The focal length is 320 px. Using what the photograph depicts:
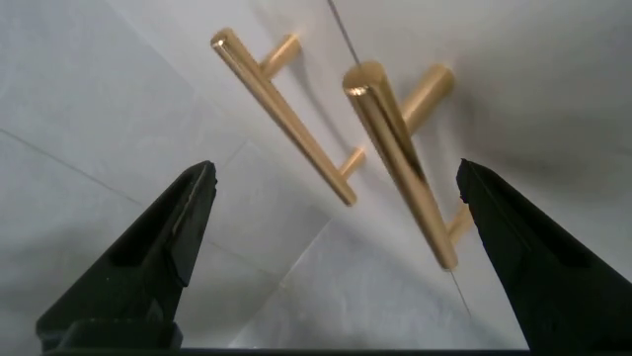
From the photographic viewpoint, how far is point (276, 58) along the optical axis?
0.487ft

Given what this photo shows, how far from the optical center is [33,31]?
1.220 feet

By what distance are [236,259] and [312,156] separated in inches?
25.24

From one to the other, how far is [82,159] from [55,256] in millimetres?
173

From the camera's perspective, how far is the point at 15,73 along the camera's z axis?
38.1 centimetres

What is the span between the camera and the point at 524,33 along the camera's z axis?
7.4 cm

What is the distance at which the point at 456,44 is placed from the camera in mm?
90

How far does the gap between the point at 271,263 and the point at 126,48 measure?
1.922ft

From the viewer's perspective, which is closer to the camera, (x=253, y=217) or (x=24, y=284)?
(x=24, y=284)

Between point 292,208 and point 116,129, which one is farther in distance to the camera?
point 292,208

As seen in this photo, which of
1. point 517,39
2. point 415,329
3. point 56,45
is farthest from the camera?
point 415,329

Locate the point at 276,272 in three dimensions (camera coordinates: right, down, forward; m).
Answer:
(-0.100, 0.257, 0.870)

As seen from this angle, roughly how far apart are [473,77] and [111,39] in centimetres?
47.0

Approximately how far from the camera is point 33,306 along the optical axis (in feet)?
1.770

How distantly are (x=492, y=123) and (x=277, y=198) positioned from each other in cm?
66.9

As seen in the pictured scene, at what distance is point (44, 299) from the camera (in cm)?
54.2

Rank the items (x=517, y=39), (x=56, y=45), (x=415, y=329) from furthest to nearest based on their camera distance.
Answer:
(x=415, y=329) > (x=56, y=45) > (x=517, y=39)

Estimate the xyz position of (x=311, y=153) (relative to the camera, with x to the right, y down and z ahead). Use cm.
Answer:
(-0.2, -1.2, 17.6)

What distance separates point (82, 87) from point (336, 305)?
68.6cm

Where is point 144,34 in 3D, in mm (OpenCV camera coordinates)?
(-217, -182, 412)

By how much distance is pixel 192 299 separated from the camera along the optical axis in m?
0.736

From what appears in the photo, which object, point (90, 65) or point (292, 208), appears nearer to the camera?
point (90, 65)

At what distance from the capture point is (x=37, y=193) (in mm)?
460
